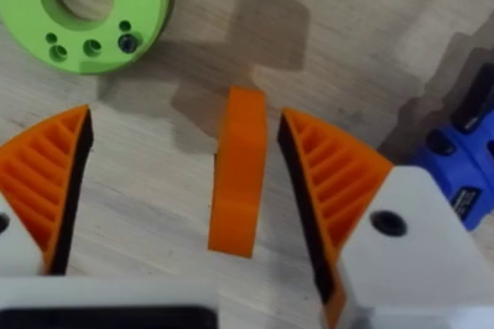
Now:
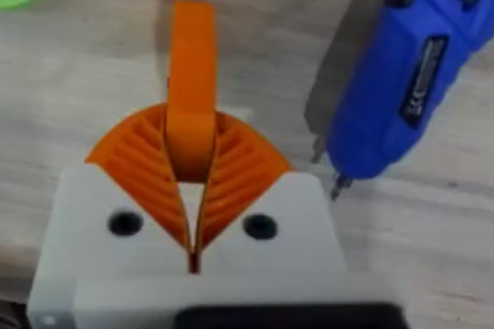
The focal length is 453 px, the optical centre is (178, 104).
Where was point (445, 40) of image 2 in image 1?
[477, 192]
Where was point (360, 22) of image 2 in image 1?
[395, 152]
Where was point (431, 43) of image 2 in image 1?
[464, 193]
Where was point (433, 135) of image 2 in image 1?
hidden
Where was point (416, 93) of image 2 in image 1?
hidden
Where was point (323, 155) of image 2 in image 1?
hidden
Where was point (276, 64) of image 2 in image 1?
hidden
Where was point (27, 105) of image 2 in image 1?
hidden
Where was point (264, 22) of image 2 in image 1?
hidden
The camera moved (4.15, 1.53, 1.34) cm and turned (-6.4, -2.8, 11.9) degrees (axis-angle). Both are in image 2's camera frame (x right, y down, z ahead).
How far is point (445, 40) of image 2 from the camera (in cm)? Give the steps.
In image 1: (477, 192)
Lens distortion: small
Corrected for the turn = (477, 192) rotated by (6.4, 2.8, -11.9) degrees = (514, 76)
Disparity in x = 514 - 445 = 69 px
Pixels from centre = 514 - 178 = 336 px
Depth = (focal length · move right - pixels from centre · move ahead) / disparity = (453 · 4.15 - 336 · 1.34) / 69 = (1879.95 - 450.24) / 69 = 1429.71 / 69 = 20.7 cm
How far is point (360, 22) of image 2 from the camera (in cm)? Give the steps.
In image 1: (395, 152)
Lens distortion: small
Corrected for the turn = (395, 152) rotated by (6.4, 2.8, -11.9) degrees = (423, 53)
Disparity in x = 423 - 360 = 63 px
Pixels from centre = 423 - 178 = 245 px
Depth = (focal length · move right - pixels from centre · move ahead) / disparity = (453 · 4.15 - 245 · 1.34) / 63 = (1879.95 - 328.3) / 63 = 1551.65 / 63 = 24.6 cm
